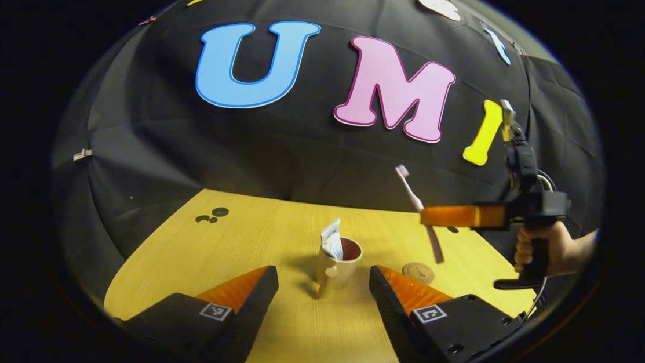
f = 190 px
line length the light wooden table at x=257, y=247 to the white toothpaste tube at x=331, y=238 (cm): 20.2
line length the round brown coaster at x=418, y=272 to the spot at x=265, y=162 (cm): 54.2
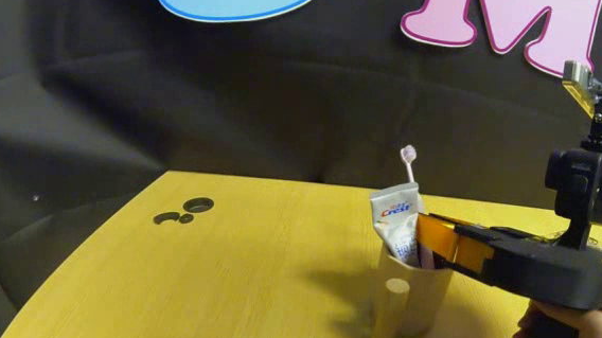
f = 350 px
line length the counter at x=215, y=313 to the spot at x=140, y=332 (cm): 9.0
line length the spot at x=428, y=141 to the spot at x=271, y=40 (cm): 32.5
